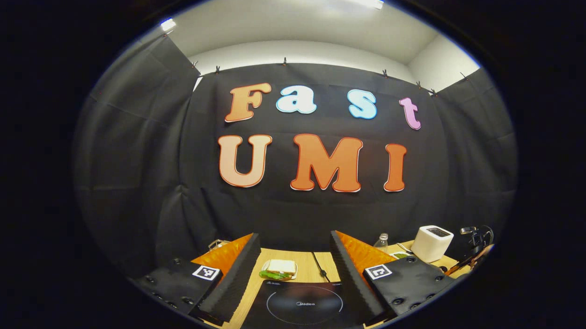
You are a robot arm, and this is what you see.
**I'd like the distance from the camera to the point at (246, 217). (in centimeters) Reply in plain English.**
From the lens, the point at (246, 217) is about 71.2cm away.

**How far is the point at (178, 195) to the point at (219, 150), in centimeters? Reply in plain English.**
Going straight from the point at (178, 195) to the point at (219, 150) covers 37.1cm.

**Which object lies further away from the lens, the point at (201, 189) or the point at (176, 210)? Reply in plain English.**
Of the two, the point at (201, 189) and the point at (176, 210), the farther is the point at (201, 189).

